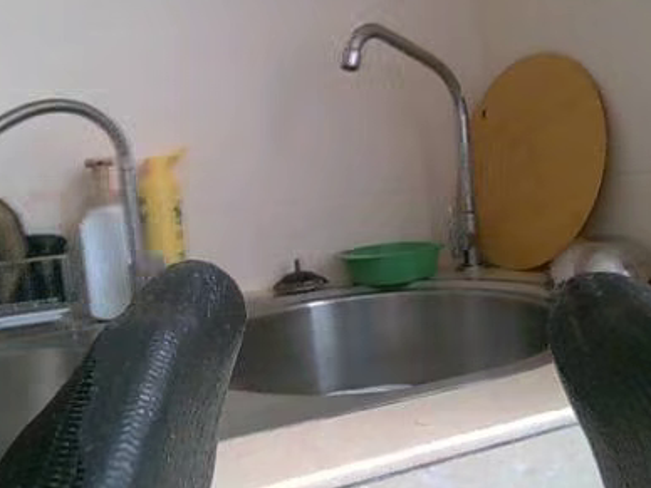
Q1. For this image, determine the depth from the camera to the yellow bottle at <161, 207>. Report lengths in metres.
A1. 0.851 metres

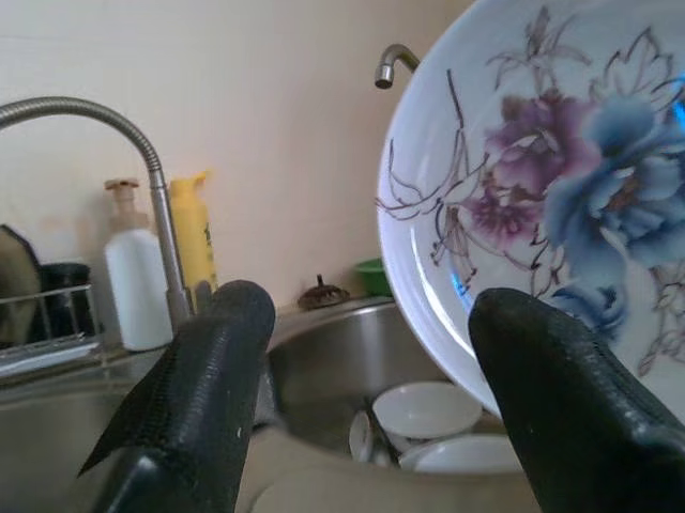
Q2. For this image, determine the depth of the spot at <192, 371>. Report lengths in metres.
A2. 0.065 metres

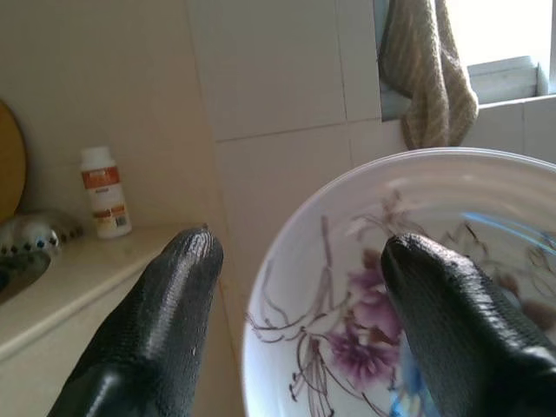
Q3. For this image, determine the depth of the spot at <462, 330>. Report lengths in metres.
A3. 0.065 metres

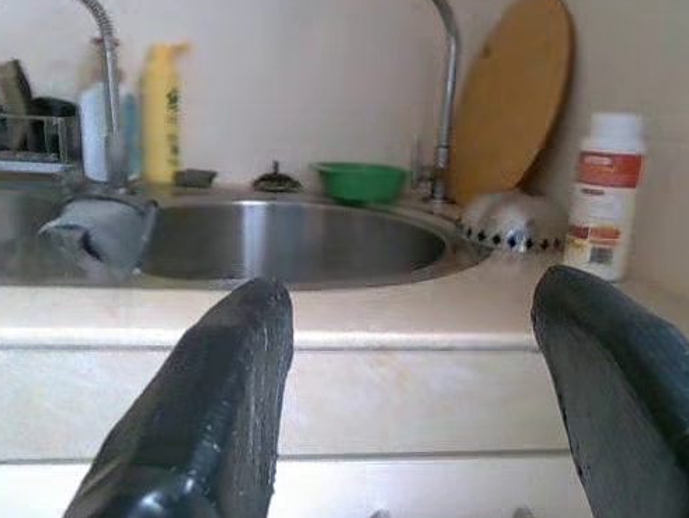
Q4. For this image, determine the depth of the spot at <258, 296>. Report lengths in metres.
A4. 0.090 metres

